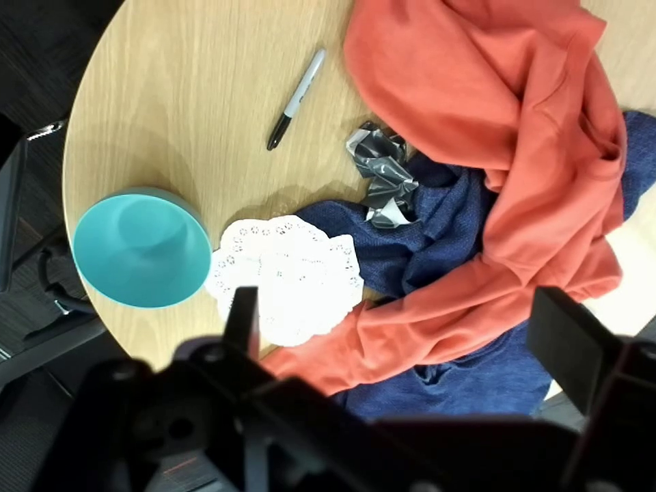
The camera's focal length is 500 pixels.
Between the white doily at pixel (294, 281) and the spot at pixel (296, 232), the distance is 0.08 m.
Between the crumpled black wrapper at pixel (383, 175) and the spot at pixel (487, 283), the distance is 0.20 m.
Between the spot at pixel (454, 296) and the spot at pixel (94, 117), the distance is 0.50 m.
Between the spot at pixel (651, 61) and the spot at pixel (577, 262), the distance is 0.25 m.
